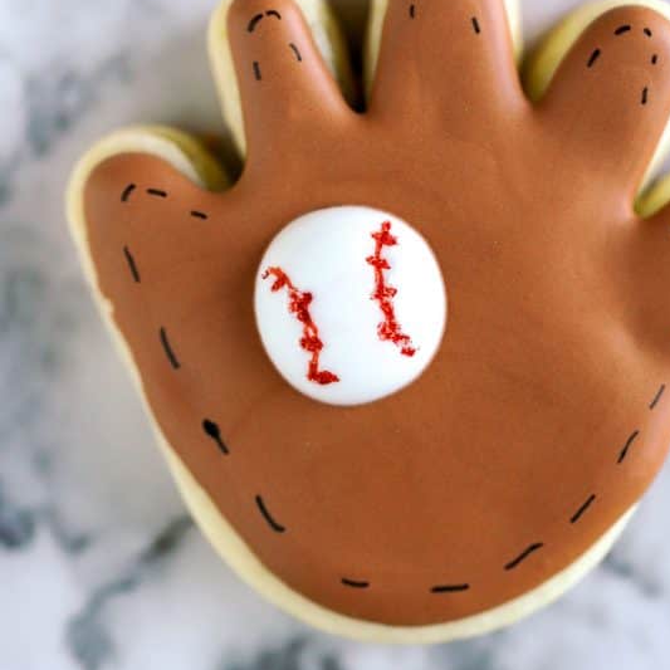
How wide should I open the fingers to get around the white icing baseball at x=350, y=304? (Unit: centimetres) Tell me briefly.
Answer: Maybe 2.4 centimeters.
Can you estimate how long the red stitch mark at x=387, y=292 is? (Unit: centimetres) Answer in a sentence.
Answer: It's 1.6 centimeters long.
